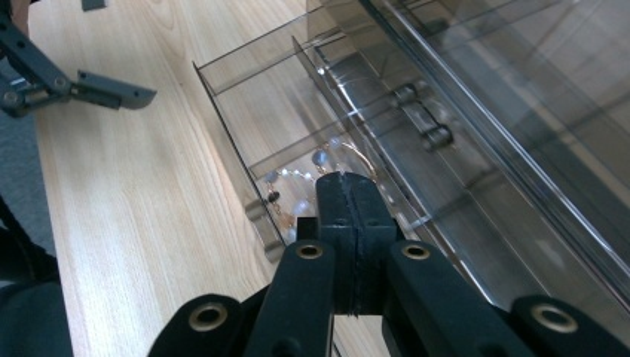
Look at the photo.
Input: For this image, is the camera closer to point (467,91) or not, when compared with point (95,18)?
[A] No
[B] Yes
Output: B
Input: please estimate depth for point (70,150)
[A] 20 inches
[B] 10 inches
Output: B
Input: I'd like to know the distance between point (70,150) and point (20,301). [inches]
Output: 6 inches
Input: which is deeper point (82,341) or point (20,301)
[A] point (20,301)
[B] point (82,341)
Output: A
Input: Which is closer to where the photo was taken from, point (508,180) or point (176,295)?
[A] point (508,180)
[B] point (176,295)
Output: A
